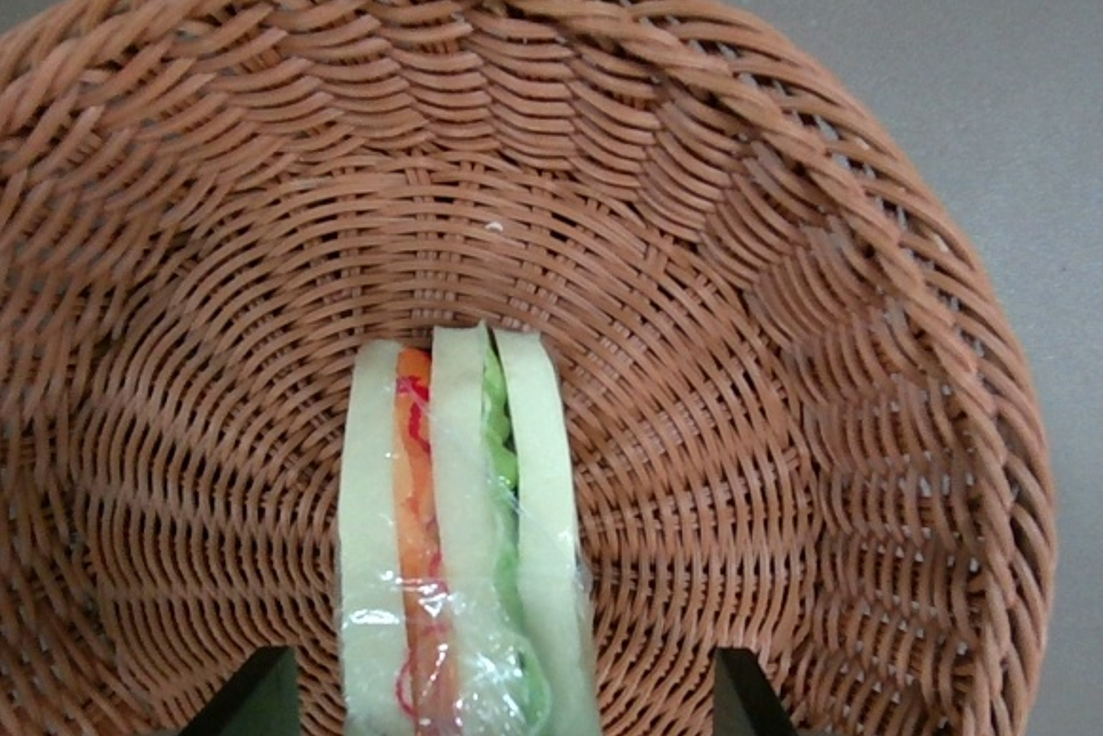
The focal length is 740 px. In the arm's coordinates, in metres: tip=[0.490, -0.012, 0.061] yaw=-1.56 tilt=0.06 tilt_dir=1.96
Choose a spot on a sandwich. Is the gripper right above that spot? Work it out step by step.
Sandwich: pixel (461, 607)
Spot straight below the gripper: (511, 662)
Error right in the picture ≈ -0.008 m
Error up in the picture ≈ 0.020 m
Picture right, in the arm's axes = (cos(yaw), sin(yaw)) = (cos(-1.56), sin(-1.56)) = (0.011, -1.000)
Picture up, in the arm's axes = (-sin(yaw), cos(yaw)) = (1.000, 0.011)
Move = error right × picture right + error up × picture up = -0.008 × (0.011, -1.000) + 0.020 × (1.000, 0.011) = (0.020, 0.008) m
New position = tip + move = (0.490, -0.012) + (0.020, 0.008) = (0.510, -0.004) m
Distance to move = √(0.020² + 0.008²) = 0.022 m
Lined up (within 0.02 m)? 0.022 ≥ 0.02, so no
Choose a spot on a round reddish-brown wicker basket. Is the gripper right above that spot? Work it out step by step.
Round reddish-brown wicker basket: pixel (787, 342)
Spot straight below the gripper: (511, 662)
Error right in the picture ≈ 0.067 m
Error up in the picture ≈ 0.067 m
Picture right, in the arm's axes = (cos(yaw), sin(yaw)) = (cos(-1.56), sin(-1.56)) = (0.011, -1.000)
Picture up, in the arm's axes = (-sin(yaw), cos(yaw)) = (1.000, 0.011)
Move = error right × picture right + error up × picture up = 0.067 × (0.011, -1.000) + 0.067 × (1.000, 0.011) = (0.068, -0.066) m
New position = tip + move = (0.490, -0.012) + (0.068, -0.066) = (0.558, -0.078) m
Distance to move = √(0.068² + (-0.066)²) = 0.095 m
Lined up (within 0.02 m)? 0.095 ≥ 0.02, so no
